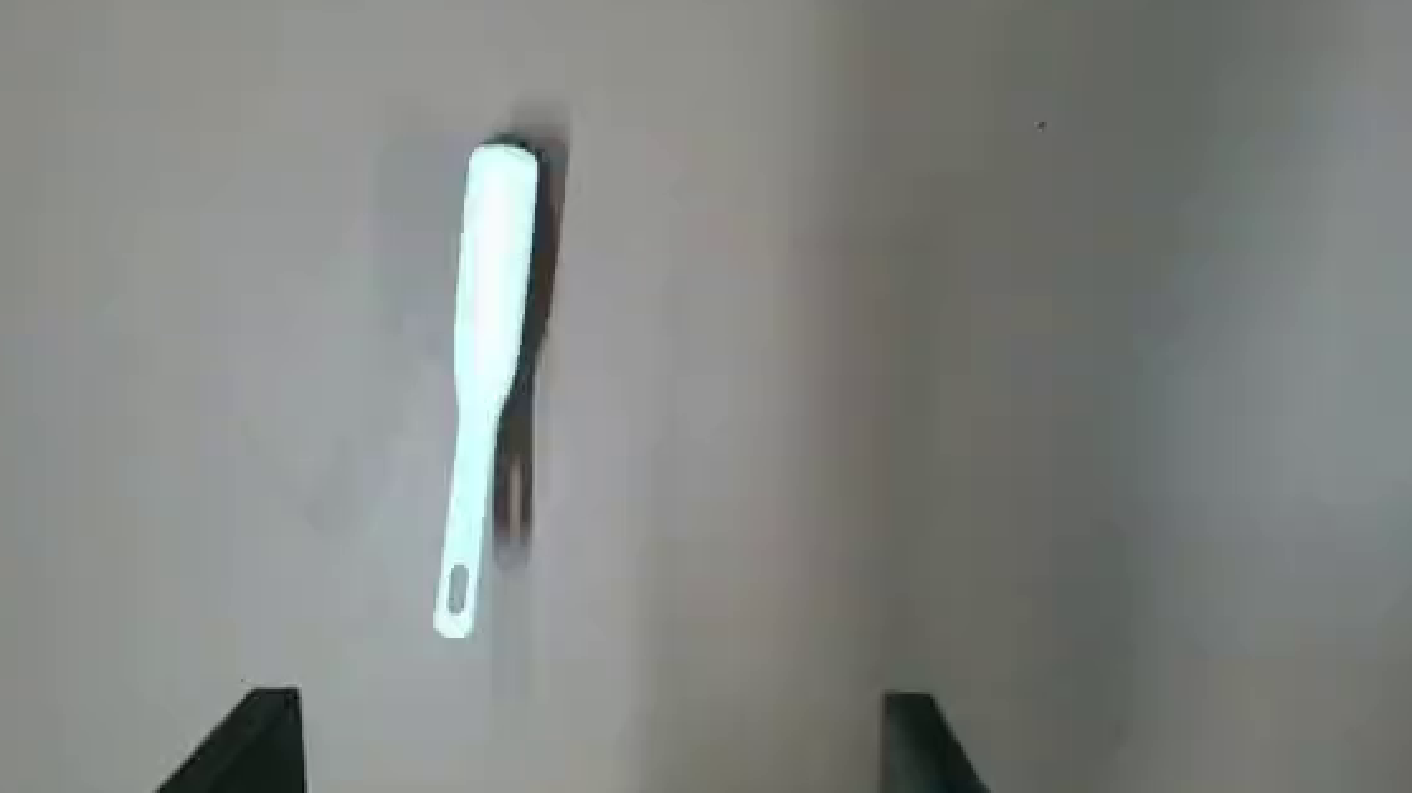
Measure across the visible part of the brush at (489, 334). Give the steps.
True size ≈ 27.8 cm
Opposite edges: (465, 638), (505, 143)
Size in the image = √((505 − 465)² + (638 − 143)²) = 497 px
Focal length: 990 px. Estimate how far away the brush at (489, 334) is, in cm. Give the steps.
Depth = focal length × true size / size in the image = 990 × 27.8 / 497 = 55.4 cm
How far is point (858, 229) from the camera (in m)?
0.59
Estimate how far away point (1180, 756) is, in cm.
64.6
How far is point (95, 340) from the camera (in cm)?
61.6
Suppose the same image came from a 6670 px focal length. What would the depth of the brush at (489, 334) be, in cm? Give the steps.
Depth = focal length × true size / size in the image = 6670 × 27.8 / 497 = 373.1 cm
